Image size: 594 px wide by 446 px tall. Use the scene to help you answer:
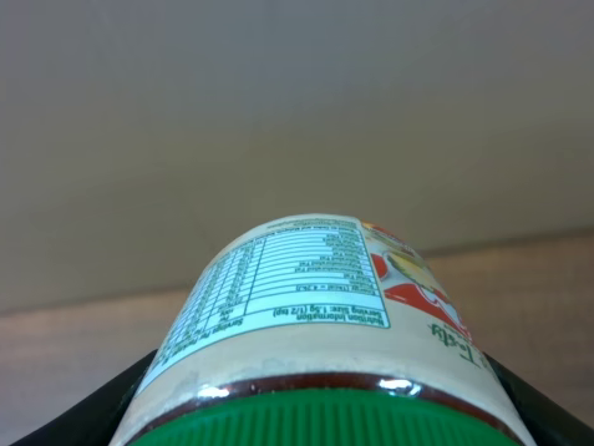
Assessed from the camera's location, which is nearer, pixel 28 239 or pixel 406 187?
pixel 406 187

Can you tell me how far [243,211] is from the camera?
0.271 metres

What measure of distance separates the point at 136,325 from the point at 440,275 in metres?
0.239

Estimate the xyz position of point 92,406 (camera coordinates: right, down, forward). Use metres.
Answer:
(-0.034, 0.030, 0.068)

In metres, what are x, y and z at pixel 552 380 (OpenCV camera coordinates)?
(0.156, 0.096, 0.236)

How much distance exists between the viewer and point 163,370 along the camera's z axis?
0.067m

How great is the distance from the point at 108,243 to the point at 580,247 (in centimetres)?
34.5

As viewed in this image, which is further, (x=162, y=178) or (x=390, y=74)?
(x=162, y=178)

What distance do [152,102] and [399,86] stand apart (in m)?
0.124

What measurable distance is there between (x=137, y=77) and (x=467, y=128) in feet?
0.571

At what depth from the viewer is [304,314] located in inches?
2.60

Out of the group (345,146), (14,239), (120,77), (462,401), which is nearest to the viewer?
(462,401)

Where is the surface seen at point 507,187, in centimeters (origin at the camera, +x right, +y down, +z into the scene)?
(13.9, -2.3, 25.7)

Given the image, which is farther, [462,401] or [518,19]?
[518,19]

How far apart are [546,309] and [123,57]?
29.3cm

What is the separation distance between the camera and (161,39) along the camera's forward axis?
18.1 cm

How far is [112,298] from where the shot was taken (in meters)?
0.349

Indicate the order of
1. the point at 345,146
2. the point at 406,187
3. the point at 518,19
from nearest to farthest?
the point at 518,19
the point at 345,146
the point at 406,187

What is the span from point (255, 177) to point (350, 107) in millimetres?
73

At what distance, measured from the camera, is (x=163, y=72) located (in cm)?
19.4

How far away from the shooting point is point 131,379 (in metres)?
0.078

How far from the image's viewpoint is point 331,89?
20.1cm

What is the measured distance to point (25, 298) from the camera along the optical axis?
1.132 ft
